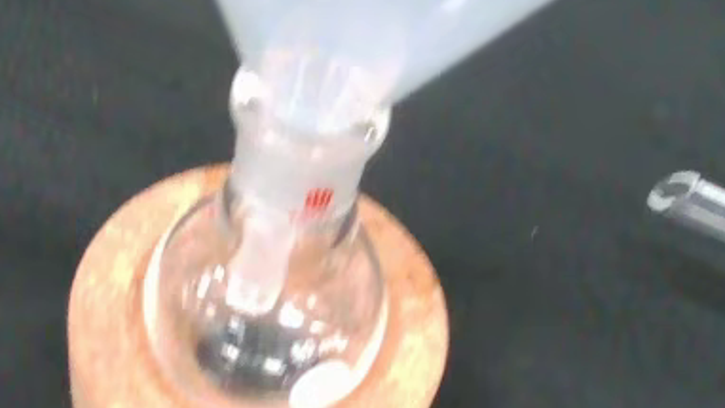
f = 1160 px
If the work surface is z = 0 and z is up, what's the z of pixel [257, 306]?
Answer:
49 mm
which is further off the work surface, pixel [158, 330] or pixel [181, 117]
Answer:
Pixel [158, 330]
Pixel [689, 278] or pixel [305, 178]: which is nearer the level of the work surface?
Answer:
Pixel [689, 278]
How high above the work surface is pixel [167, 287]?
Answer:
38 mm
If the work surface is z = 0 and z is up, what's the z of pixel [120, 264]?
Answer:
31 mm
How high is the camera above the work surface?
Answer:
240 mm
